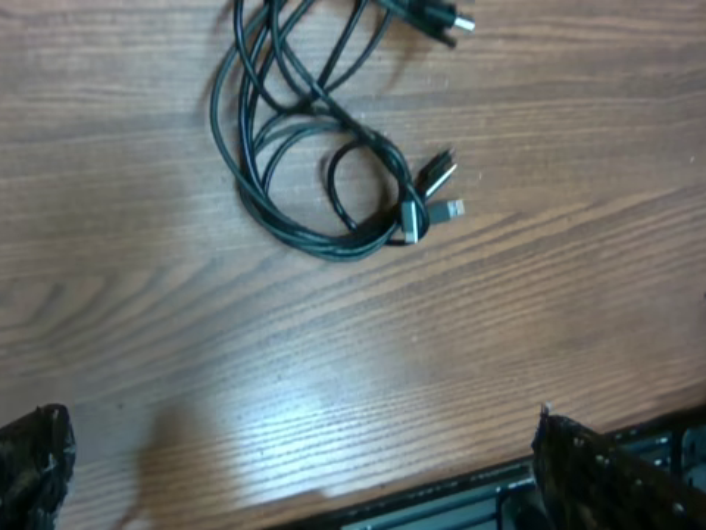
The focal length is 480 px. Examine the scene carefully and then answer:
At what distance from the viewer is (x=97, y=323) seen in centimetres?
28.3

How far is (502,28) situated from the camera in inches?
13.29

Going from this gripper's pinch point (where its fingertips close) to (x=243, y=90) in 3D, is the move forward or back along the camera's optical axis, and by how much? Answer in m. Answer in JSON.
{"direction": "forward", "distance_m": 0.166}

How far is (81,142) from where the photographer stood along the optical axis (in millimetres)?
263

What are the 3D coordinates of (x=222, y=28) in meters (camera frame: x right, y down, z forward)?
(-0.078, -0.141, 0.278)

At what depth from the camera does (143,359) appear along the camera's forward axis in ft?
0.971

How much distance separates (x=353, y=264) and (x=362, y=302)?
0.094ft

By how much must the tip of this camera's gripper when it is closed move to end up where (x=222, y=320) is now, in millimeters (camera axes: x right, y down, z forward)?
(-77, 2, 214)

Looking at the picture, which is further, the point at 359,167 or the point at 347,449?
the point at 347,449

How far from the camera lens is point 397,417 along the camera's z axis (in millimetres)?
366

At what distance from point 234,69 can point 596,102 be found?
10.58 inches

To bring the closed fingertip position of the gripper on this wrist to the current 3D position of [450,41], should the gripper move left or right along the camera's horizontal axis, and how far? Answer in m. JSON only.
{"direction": "right", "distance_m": 0.071}

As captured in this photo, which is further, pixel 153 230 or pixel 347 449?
pixel 347 449

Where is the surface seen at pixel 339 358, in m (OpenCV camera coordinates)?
(-0.011, 0.066, 0.341)

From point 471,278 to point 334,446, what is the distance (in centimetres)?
16.1

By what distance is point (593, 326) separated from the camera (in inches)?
16.24

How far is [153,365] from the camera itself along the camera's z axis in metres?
0.299

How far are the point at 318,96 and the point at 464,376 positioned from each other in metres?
0.234

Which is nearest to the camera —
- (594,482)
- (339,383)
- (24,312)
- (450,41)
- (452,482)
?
(594,482)

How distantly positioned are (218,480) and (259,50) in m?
0.287

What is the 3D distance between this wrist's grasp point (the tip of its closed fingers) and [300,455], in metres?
0.273

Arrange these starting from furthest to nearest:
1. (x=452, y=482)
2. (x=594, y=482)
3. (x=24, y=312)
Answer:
(x=452, y=482)
(x=24, y=312)
(x=594, y=482)

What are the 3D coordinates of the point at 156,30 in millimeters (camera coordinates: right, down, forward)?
(-114, -136, 266)

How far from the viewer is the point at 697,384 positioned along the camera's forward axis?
46.5cm

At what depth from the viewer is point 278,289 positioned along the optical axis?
31.8 centimetres

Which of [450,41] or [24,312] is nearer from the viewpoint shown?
[24,312]

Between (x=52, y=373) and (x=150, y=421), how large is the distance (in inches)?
2.70
